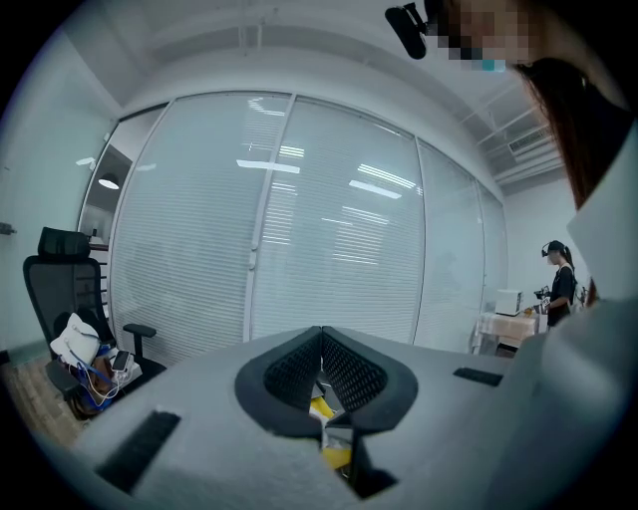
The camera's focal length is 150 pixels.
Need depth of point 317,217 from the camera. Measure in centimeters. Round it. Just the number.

80

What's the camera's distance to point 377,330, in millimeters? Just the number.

835

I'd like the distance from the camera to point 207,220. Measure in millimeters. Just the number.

673

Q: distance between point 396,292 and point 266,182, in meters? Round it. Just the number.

1.00

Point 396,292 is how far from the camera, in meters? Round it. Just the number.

0.88

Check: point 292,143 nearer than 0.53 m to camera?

No

